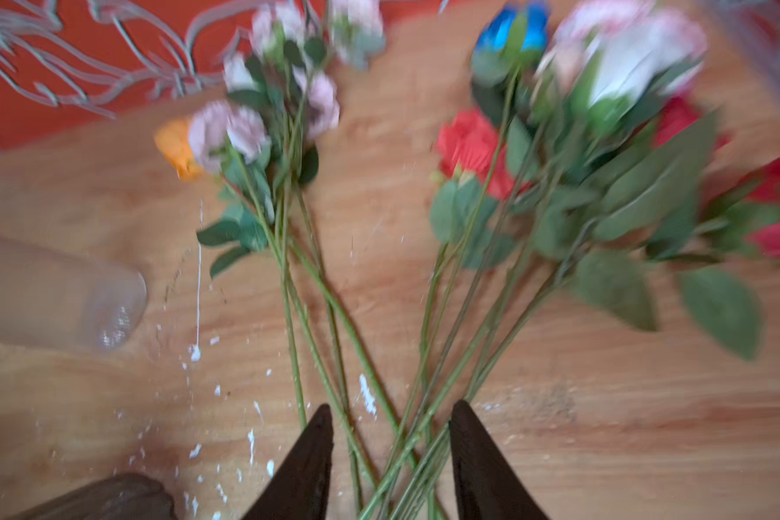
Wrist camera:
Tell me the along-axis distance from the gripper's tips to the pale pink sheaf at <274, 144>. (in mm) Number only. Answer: 263
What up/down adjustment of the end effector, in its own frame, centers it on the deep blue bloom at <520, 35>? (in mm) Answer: up: 127
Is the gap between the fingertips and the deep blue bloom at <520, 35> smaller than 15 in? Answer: Yes.
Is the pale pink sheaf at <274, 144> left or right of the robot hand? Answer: left
